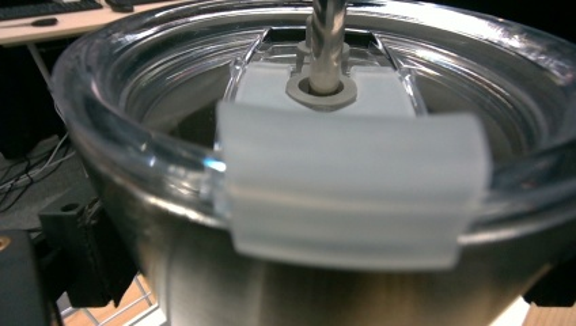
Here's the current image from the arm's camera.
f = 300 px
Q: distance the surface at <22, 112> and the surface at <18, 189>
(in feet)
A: 1.3ft
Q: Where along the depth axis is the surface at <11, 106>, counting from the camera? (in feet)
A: 4.8ft
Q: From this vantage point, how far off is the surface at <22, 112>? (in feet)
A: 4.9ft
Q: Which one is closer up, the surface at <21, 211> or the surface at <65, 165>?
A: the surface at <21, 211>
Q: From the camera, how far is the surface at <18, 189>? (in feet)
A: 4.6ft
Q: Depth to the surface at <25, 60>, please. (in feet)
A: 4.7ft
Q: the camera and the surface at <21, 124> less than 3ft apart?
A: no
